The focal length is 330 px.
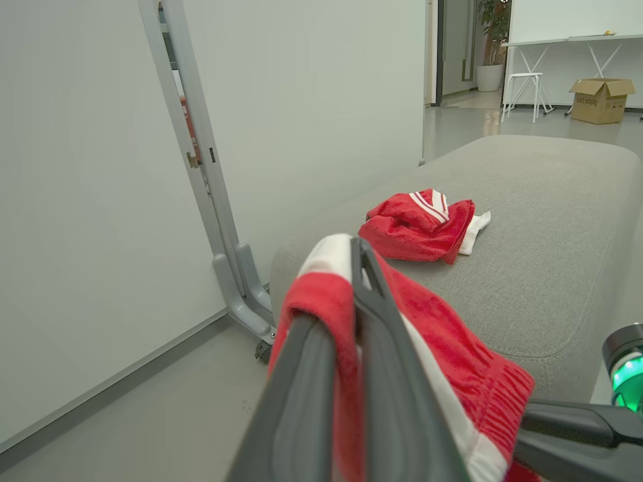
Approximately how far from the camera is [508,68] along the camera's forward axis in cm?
342.1

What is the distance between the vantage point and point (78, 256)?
2.123 feet

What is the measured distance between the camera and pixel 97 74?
1.927ft

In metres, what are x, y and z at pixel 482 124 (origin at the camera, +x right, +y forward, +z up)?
(1.551, 3.022, 1.126)

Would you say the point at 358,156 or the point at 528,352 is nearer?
the point at 528,352

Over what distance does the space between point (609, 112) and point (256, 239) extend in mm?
3186

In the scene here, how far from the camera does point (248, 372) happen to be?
0.811 meters

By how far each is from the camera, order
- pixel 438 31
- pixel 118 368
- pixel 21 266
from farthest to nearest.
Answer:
pixel 438 31 > pixel 118 368 > pixel 21 266

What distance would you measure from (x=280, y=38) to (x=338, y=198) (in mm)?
510

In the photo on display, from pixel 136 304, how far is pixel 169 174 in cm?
30.2

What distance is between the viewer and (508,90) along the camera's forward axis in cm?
344.8

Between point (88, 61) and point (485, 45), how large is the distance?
17.859 feet

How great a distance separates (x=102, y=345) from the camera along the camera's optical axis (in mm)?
722

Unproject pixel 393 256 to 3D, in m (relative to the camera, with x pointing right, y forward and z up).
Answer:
(0.111, 0.495, -0.022)

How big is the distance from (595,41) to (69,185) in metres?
4.097

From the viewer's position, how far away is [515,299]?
1.385ft

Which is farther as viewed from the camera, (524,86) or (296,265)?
(524,86)

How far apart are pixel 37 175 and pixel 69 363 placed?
382 millimetres

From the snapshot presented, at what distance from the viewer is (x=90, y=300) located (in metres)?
0.683

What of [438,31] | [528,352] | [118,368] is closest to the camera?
[528,352]

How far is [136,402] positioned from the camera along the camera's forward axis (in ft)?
2.544

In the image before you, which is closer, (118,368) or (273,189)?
(118,368)

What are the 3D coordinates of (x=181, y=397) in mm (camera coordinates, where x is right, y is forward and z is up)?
(-319, 774, -360)
